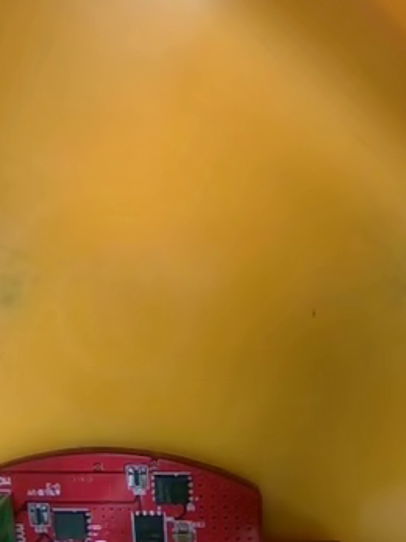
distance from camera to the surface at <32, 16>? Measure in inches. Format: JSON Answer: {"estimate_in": 3.4}
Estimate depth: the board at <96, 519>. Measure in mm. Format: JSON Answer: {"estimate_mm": 102}
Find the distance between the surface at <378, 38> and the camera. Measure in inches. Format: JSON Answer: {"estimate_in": 3.3}
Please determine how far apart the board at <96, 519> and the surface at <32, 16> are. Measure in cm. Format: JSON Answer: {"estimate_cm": 7.8}
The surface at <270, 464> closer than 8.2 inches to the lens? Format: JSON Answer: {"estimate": true}
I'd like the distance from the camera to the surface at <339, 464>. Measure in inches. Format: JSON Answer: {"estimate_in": 3.9}
